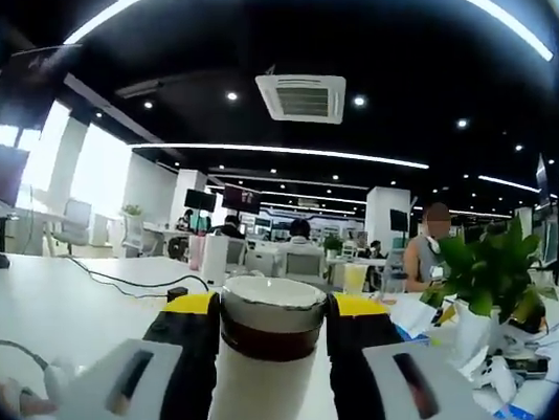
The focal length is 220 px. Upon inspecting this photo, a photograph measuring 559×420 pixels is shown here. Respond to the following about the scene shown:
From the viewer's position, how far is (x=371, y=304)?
91mm

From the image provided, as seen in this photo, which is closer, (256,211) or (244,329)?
(244,329)

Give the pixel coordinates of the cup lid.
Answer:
[274,302]

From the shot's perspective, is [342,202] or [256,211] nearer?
[256,211]

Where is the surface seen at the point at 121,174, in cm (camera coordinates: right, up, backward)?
(-393.1, 83.0, -445.4)

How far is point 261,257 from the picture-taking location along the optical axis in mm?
2718

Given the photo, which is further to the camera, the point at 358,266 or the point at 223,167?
the point at 223,167

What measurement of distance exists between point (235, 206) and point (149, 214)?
11.157 feet

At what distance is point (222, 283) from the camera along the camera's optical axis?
871 millimetres

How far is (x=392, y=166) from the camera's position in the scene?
15.214ft

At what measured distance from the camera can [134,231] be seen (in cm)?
295.7

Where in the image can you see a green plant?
(494,275)

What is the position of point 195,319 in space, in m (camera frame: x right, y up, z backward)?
(-0.034, -0.046, -0.078)

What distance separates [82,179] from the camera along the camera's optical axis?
10.633 feet

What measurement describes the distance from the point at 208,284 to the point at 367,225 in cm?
541.4

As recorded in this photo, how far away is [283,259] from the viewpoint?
2.238 m

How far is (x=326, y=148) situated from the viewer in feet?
14.345

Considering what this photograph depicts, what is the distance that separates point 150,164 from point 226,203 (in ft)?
11.843

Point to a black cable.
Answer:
(120, 280)

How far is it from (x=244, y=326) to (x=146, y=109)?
466.7cm
